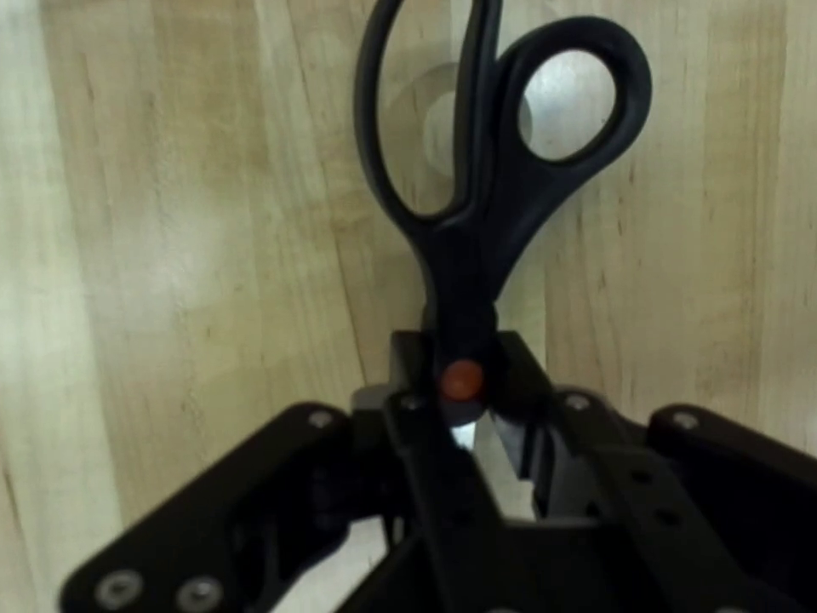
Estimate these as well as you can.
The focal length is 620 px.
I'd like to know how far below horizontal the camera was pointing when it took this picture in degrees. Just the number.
72
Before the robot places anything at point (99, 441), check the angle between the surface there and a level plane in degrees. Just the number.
0
